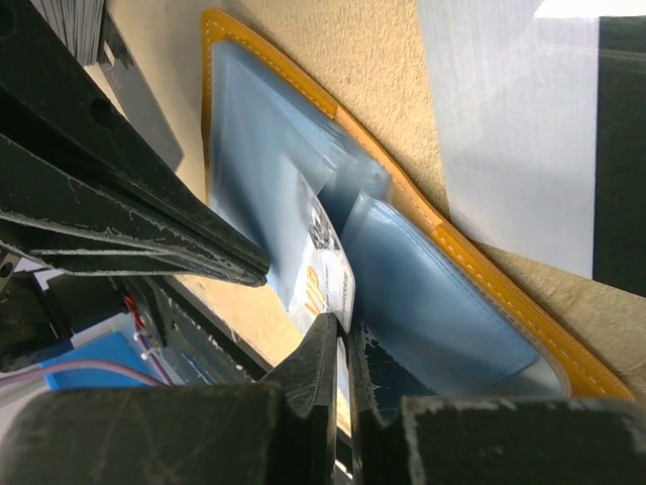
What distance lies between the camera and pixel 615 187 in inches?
2.73

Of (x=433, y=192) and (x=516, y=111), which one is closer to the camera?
(x=516, y=111)

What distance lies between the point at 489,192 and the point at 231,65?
0.292 ft

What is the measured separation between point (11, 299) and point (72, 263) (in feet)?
0.978

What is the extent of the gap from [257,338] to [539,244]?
197 mm

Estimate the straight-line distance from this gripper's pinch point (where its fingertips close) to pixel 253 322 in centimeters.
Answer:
11.7

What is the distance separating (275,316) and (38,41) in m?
0.148

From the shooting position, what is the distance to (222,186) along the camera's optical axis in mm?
177

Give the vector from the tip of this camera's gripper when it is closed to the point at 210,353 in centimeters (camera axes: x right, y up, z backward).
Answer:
(-9.4, -5.7, -19.5)

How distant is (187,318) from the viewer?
356mm

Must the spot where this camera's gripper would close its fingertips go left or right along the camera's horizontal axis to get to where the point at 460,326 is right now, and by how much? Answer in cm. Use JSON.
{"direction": "right", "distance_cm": 2.7}

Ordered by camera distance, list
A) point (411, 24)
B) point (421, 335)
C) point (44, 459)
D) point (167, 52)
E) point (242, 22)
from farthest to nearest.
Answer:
point (167, 52) > point (242, 22) > point (421, 335) > point (411, 24) > point (44, 459)

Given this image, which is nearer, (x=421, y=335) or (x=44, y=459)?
(x=44, y=459)

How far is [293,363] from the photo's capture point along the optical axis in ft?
0.312

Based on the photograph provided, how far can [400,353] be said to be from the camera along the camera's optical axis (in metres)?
0.128

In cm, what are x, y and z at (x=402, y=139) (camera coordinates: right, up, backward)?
(2.0, 2.6, -11.1)

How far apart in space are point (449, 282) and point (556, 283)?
0.024 m

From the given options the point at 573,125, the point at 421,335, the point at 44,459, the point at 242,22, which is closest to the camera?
the point at 44,459

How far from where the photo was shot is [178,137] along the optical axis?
224mm

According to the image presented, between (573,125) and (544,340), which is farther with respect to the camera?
(544,340)

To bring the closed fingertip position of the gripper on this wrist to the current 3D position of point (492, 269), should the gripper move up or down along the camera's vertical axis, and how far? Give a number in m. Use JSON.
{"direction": "up", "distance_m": 0.022}

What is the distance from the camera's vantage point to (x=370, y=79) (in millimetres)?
111

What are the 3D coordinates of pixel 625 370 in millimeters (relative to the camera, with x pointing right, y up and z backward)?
(64, -27, -88)

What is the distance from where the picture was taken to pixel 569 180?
0.076 metres

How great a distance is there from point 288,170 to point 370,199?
34 mm

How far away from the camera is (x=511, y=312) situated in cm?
9.9

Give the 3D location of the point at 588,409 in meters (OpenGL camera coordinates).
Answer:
(0.020, -0.012, -0.031)
